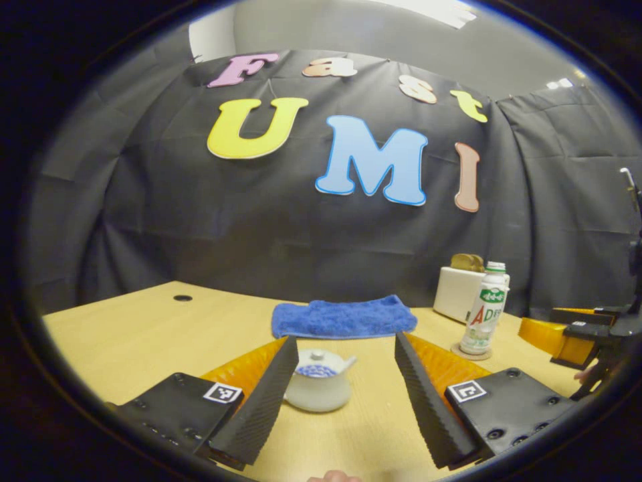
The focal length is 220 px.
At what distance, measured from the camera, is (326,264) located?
2.245 feet

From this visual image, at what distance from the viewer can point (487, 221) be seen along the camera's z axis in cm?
70.5

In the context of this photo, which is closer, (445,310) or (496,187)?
(445,310)

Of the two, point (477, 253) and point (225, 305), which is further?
point (477, 253)

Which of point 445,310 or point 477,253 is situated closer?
point 445,310

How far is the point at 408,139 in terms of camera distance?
679 mm

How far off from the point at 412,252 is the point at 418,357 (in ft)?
2.12

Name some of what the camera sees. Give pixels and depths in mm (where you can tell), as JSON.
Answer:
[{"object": "wooden table", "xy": [135, 335]}, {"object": "teapot", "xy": [317, 383], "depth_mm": 186}]

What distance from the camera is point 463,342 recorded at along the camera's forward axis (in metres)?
0.34

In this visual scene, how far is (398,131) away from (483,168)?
43.9 cm

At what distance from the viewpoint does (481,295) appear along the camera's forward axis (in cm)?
33.3

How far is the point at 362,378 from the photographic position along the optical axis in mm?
279

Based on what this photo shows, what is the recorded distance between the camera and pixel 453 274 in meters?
0.58

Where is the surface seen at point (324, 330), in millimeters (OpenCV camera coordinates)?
(2, 221, 438)

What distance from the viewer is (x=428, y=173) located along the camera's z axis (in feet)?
2.25

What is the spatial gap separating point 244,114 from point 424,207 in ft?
2.56

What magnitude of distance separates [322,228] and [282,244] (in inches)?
5.39

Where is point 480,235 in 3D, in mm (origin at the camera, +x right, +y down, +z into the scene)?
(642, -27, 704)
